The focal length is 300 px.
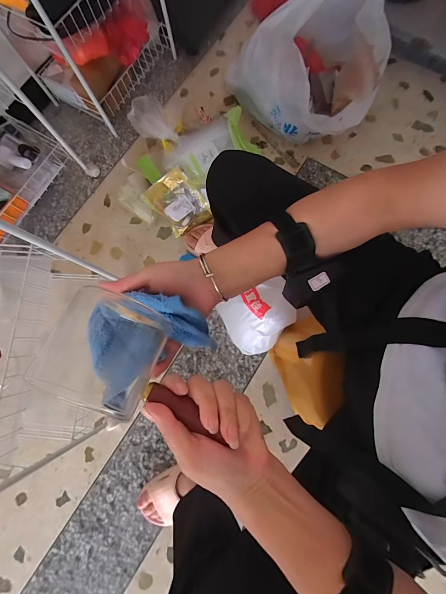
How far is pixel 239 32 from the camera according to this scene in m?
1.069

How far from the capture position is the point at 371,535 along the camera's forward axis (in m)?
0.301

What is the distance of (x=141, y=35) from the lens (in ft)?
2.670

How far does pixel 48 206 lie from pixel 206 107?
2.003 ft

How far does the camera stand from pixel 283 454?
30.75 inches

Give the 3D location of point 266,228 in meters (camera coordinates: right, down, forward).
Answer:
(0.051, -0.085, 0.348)

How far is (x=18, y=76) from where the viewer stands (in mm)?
820

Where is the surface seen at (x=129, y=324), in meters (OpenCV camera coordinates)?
(-0.106, 0.027, 0.350)

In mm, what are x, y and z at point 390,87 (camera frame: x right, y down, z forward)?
(608, -771, 1010)

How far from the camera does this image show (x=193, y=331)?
34.0 cm

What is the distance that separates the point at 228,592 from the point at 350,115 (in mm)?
1064

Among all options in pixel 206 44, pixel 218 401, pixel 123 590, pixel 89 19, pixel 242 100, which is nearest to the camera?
pixel 218 401

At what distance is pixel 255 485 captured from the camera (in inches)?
11.23

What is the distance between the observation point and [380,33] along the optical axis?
2.771 ft

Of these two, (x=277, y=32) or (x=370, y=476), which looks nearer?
(x=370, y=476)

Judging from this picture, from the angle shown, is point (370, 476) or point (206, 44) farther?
point (206, 44)

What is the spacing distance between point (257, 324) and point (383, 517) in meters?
0.410

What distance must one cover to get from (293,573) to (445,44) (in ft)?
4.365

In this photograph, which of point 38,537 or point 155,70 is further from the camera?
point 155,70

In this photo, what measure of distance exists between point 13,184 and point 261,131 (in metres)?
0.770

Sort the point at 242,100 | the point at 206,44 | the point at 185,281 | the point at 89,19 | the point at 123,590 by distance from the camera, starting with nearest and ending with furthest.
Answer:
the point at 185,281 → the point at 89,19 → the point at 123,590 → the point at 242,100 → the point at 206,44

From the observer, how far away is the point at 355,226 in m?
0.326

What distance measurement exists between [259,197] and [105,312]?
0.837ft
